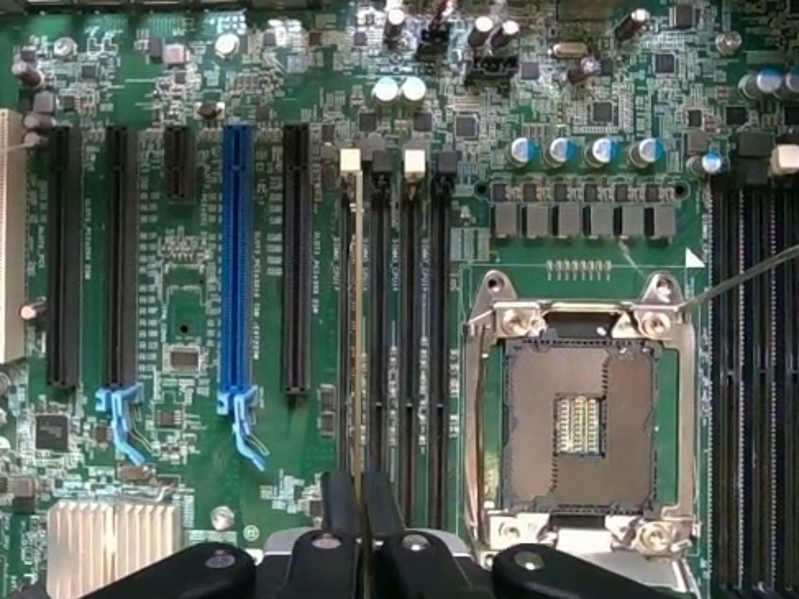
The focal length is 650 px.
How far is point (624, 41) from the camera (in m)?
0.22
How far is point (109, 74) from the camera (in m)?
0.23
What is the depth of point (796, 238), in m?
0.21
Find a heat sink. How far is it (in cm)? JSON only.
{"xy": [115, 545], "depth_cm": 21.9}
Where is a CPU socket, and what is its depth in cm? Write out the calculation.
Position in the image: (588, 414)
Edges: (463, 413), (698, 413)
Size in the image = 698 - 463 = 235 px
Physical size ≈ 7.8 cm
Distance = focal length * physical size / size in the image = 650 * 7.8 / 235 = 21.6 cm
